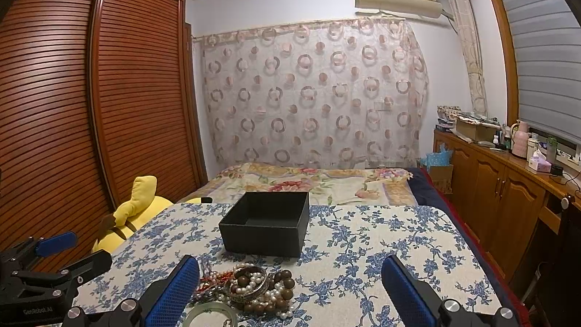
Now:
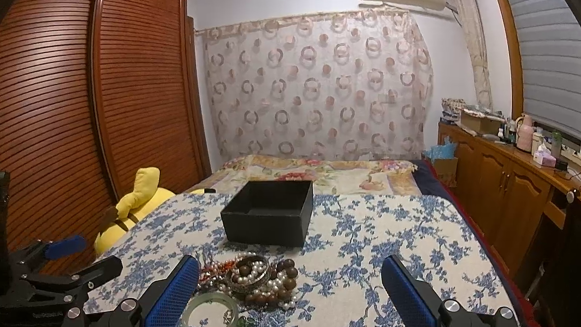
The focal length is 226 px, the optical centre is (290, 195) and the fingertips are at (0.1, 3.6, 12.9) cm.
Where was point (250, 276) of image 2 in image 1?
[248, 287]
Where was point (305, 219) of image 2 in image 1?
[301, 230]
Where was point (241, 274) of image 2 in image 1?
[239, 284]
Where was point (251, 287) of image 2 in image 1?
[249, 297]
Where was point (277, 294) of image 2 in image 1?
[275, 304]
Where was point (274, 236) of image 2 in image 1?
[271, 247]
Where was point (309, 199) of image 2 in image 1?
[305, 211]
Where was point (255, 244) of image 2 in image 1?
[253, 255]
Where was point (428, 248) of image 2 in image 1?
[422, 258]
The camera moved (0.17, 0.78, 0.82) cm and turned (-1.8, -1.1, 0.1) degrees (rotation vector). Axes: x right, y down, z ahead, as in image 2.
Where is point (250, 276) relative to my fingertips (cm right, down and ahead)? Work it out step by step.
In image 1: (248, 287)
Lens distortion: small
Without the rotation = (248, 287) rotated by (1.8, 1.1, -0.1) degrees = (253, 279)
Parallax in x = 253 − 250 = 3 px, too small to triangulate
Depth ≈ 25.6 cm
Right of the camera ≈ -4.8 cm
Down from the camera ≈ 9.8 cm
Offset = (right, down, depth) − fingertips = (-4.8, 9.8, 25.6) − (0.1, 3.6, 12.9) = (-4.9, 6.2, 12.7) cm
If I closed now, would that point be between the fingertips? no
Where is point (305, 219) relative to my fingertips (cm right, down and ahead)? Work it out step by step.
In image 1: (301, 230)
Lens distortion: small
Without the rotation = (301, 230) rotated by (1.8, 1.1, -0.1) degrees = (305, 223)
Parallax in y = 223 − 219 = 4 px, too small to triangulate
Depth ≈ 34.7 cm
Right of the camera = (x − centre x) × depth / focal length = (305 − 290) × 34.7 / 226 = 2.3 cm
Down from the camera = (y − centre y) × depth / focal length = (219 − 195) × 34.7 / 226 = 3.7 cm
Offset = (right, down, depth) − fingertips = (2.3, 3.7, 34.7) − (0.1, 3.6, 12.9) = (2.2, 0.1, 21.8) cm
If I closed now, would that point be between the fingertips? no
